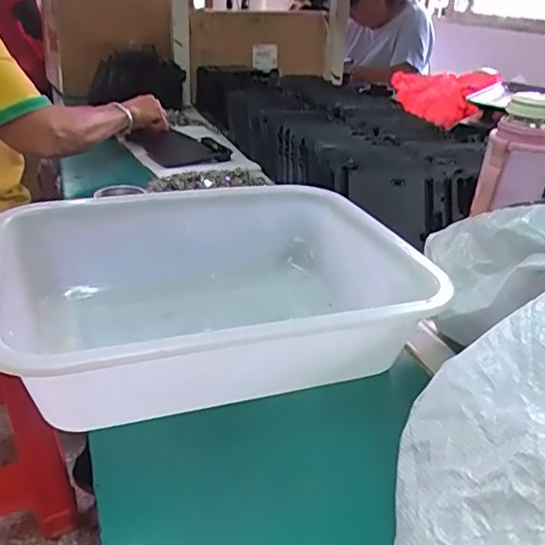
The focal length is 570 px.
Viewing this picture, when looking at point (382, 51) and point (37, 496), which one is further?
point (382, 51)

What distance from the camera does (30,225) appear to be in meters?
0.567

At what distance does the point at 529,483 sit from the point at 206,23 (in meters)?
1.375

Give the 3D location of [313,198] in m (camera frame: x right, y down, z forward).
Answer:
(0.047, -0.085, 0.666)

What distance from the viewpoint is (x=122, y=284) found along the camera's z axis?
2.065ft

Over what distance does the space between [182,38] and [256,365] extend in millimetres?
1144

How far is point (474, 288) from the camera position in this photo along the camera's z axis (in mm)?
525

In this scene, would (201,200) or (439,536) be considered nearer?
(439,536)

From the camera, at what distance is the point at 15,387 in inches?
40.96

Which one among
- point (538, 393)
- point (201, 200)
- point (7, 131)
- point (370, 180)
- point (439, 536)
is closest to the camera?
point (439, 536)

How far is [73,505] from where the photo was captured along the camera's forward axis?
1.269 metres

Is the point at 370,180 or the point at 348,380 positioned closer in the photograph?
the point at 348,380

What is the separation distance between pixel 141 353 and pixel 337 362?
17.2cm

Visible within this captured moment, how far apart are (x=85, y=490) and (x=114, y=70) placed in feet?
3.064

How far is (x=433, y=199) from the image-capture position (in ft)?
2.499

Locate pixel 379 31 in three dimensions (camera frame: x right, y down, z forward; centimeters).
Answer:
(40.2, -90.8, 216.6)

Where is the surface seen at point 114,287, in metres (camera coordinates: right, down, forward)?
(-0.172, 0.016, 0.626)

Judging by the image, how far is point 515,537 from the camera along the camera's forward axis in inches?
11.58

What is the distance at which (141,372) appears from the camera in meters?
0.385

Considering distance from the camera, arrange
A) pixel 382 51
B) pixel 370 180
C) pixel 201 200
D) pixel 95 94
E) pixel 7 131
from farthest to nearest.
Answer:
pixel 382 51 > pixel 95 94 > pixel 7 131 > pixel 370 180 > pixel 201 200

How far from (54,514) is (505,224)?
1127 millimetres

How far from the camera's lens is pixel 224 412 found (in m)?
0.466

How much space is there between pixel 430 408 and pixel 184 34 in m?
1.203
